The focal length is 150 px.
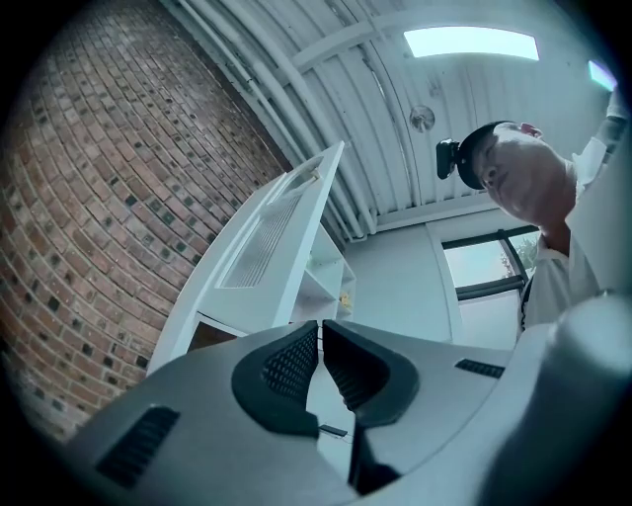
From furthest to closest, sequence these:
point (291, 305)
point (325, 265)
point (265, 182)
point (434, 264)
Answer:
point (434, 264)
point (325, 265)
point (265, 182)
point (291, 305)

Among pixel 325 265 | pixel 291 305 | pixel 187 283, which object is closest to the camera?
pixel 291 305

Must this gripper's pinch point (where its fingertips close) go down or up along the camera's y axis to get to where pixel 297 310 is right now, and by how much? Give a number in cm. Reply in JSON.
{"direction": "down", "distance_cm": 34.2}

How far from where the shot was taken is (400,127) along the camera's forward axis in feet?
3.437

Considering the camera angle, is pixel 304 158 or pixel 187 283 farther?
pixel 304 158

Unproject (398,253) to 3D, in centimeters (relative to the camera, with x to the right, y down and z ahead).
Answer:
(90.7, 4.6, 152.6)

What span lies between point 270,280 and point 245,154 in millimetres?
1011

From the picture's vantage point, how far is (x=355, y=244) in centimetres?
194.8

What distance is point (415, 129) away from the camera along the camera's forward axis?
76.2 centimetres

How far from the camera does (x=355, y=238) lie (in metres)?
1.789

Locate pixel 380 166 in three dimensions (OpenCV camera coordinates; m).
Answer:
(0.692, -0.893, 1.414)

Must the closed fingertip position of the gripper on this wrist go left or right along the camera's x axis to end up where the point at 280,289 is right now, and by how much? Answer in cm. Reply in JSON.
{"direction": "left", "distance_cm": 4.5}

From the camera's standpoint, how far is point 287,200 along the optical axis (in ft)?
1.218

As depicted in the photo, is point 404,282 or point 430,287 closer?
point 430,287

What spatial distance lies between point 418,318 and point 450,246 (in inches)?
44.56

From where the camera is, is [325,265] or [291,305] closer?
[291,305]

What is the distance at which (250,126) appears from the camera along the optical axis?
2.856 ft

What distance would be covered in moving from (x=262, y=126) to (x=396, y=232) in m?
1.793

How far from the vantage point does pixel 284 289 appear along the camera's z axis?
14.7cm

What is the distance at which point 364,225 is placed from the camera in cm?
174.1

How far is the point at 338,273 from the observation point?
1018 mm

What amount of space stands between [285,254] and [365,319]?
1.365 meters

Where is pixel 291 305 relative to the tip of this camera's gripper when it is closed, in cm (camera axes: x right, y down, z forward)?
(-3.3, 0.4, 3.4)

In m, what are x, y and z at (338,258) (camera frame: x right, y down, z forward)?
(0.160, 0.066, 1.081)

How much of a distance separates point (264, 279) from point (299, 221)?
0.100m

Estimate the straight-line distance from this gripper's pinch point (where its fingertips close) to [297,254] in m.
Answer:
0.085

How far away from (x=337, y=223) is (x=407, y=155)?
1.106 meters
